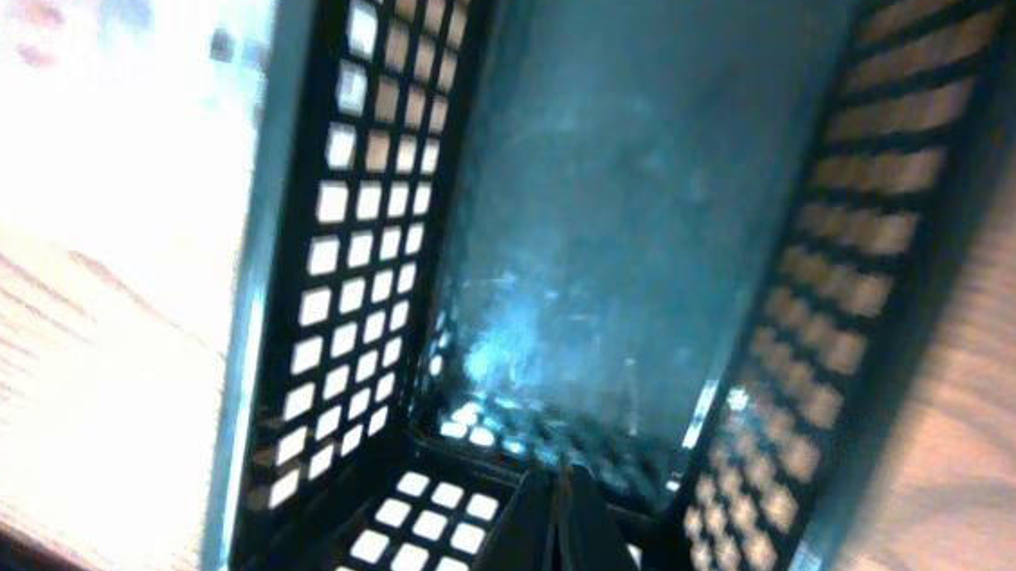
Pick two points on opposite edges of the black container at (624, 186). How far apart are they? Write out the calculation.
True span ≈ 13.2 cm
Edges: (238, 299), (943, 299)
Apparent span = 943 - 238 = 705 px
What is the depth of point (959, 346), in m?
0.18
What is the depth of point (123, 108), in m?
0.21
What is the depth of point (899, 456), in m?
0.19
